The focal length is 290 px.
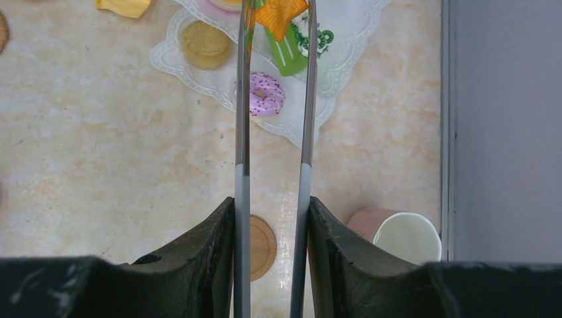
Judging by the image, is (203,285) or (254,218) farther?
(254,218)

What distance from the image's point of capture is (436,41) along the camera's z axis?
46.8cm

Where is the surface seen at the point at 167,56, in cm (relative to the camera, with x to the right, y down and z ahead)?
(-15.0, -13.7, 37.5)

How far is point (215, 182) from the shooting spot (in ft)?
1.28

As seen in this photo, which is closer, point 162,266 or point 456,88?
point 162,266

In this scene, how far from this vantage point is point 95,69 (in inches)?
14.66

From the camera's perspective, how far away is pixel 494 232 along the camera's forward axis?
1.391ft

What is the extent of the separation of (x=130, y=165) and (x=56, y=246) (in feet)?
0.43

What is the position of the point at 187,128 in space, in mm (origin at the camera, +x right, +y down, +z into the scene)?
(-127, -44, 389)

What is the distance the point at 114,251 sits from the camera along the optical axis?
36.4 centimetres

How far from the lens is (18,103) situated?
354 mm

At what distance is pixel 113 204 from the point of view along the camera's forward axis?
0.37 m

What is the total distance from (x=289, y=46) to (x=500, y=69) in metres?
0.38

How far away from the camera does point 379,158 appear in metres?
0.44

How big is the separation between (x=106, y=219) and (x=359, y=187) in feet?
1.14

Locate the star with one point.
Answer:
(281,13)

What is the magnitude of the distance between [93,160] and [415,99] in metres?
0.47

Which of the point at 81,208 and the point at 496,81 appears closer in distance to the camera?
the point at 81,208
